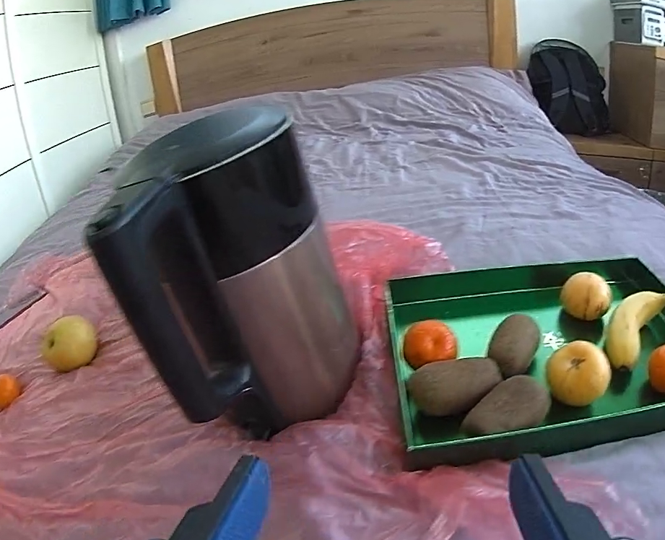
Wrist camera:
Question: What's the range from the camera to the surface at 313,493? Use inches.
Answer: ~10.3 in.

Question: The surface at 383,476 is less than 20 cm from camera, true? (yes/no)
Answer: No.

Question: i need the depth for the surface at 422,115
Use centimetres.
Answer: ~126.7 cm.

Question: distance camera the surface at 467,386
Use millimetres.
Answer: ~308 mm.

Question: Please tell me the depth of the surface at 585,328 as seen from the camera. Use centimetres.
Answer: ~37.4 cm.

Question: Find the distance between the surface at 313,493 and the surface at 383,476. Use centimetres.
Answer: ~4.8 cm.

